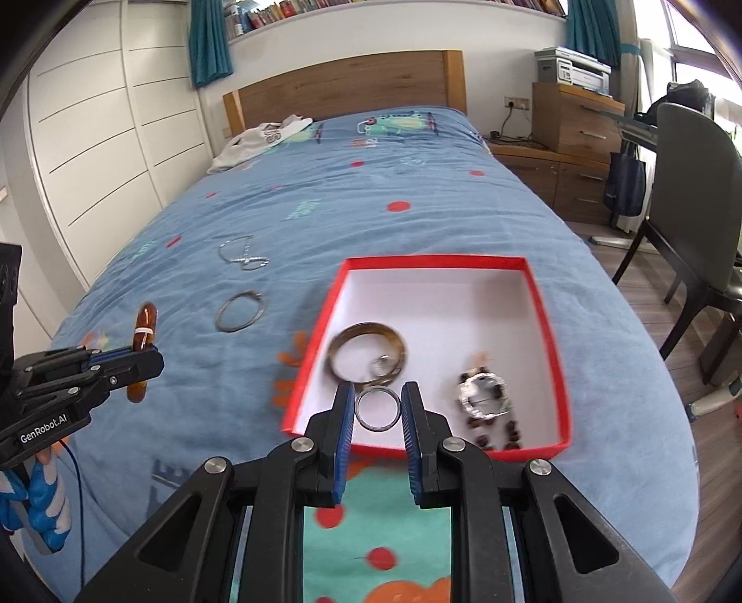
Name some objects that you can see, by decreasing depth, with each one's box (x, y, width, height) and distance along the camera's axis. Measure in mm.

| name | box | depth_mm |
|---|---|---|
| wooden drawer cabinet | [553, 164, 57, 60] | 1254 |
| wooden drawer cabinet | [497, 155, 62, 52] | 1248 |
| brown bangle bracelet | [326, 322, 80, 69] | 270 |

